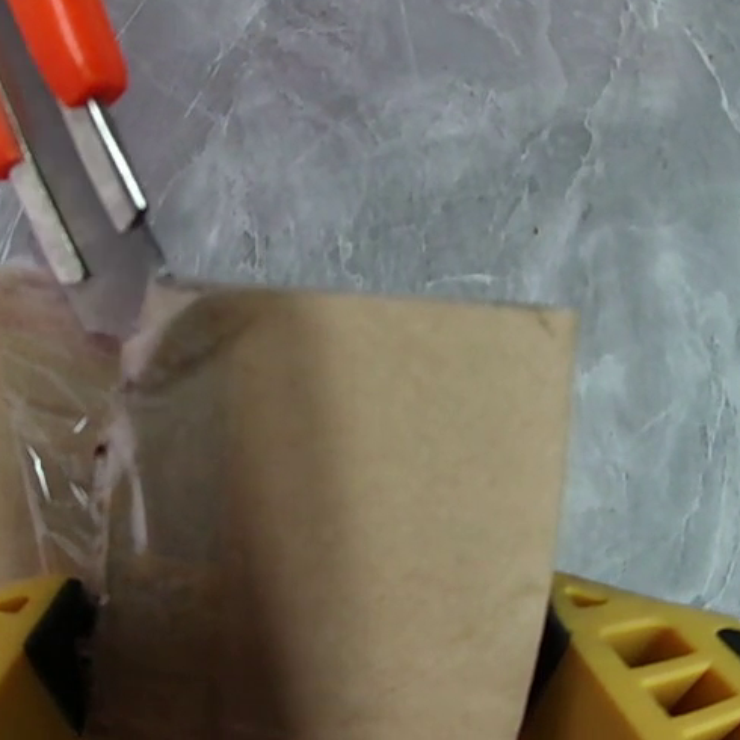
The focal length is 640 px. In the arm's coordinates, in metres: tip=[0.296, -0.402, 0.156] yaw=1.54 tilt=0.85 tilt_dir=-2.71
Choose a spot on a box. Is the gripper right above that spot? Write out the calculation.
Box: at (346, 459)
Going straight down, the gripper lands at: (316, 607)
Offset right in the picture ≈ 0.014 m
Offset up in the picture ≈ 0.023 m
Picture right, in the arm's axes = (cos(yaw), sin(yaw)) = (cos(1.54), sin(1.54)) = (0.031, 1.000)
Picture up, in the arm's axes = (-sin(yaw), cos(yaw)) = (-1.000, 0.031)
Move = offset right × picture right + offset up × picture up = 0.014 × (0.031, 1.000) + 0.023 × (-1.000, 0.031) = (-0.023, 0.015) m
Target = tip + move = (0.296, -0.402) + (-0.023, 0.015) = (0.273, -0.387) m
Length of the move = √((-0.023)² + 0.015²) = 0.027 m
Lined up (within 0.02 m)? 0.027 ≥ 0.02, so no
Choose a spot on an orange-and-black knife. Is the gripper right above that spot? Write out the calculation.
Orange-and-black knife: at (35, 50)
Going straight down, the gripper lands at: (316, 607)
Offset right in the picture ≈ -0.020 m
Offset up in the picture ≈ 0.076 m
Picture right, in the arm's axes = (cos(yaw), sin(yaw)) = (cos(1.54), sin(1.54)) = (0.031, 1.000)
Picture up, in the arm's axes = (-sin(yaw), cos(yaw)) = (-1.000, 0.031)
Move = offset right × picture right + offset up × picture up = -0.020 × (0.031, 1.000) + 0.076 × (-1.000, 0.031) = (-0.077, -0.018) m
Target = tip + move = (0.296, -0.402) + (-0.077, -0.018) = (0.219, -0.420) m
Length of the move = √((-0.077)² + (-0.018)²) = 0.079 m
Lined up (within 0.02 m)? 0.079 ≥ 0.02, so no
